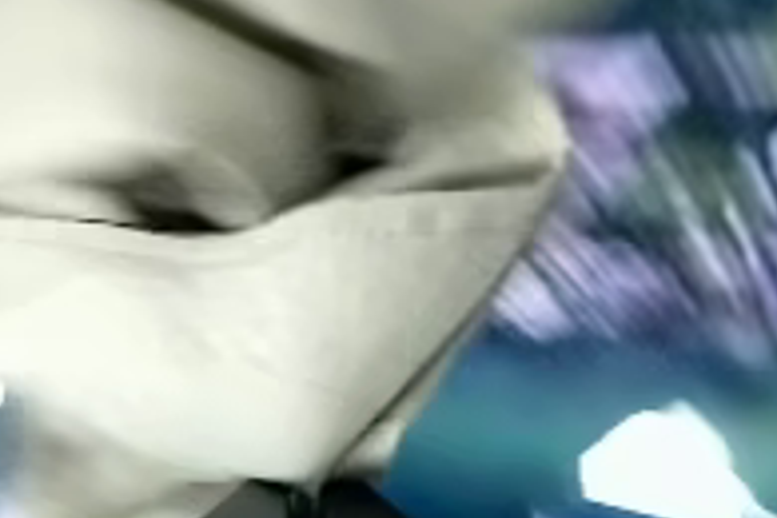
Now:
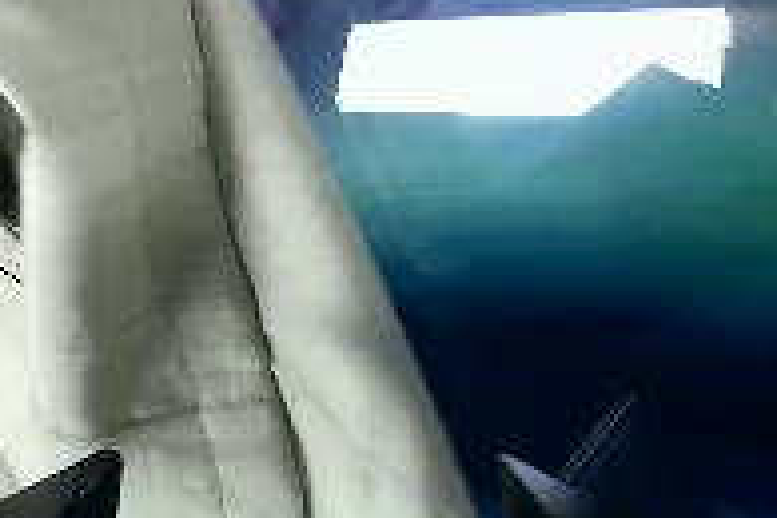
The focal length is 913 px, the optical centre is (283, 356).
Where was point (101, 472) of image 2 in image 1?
on the gripper
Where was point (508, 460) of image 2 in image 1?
on the gripper
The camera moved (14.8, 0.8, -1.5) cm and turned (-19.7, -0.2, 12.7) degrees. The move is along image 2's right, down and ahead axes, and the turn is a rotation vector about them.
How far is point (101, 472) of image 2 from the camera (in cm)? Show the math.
In image 1: it moves with the camera, so can't triangulate
Estimated depth ~ 15.5 cm
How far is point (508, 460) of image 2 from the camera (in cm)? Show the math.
In image 1: it moves with the camera, so can't triangulate
Estimated depth ~ 16.0 cm
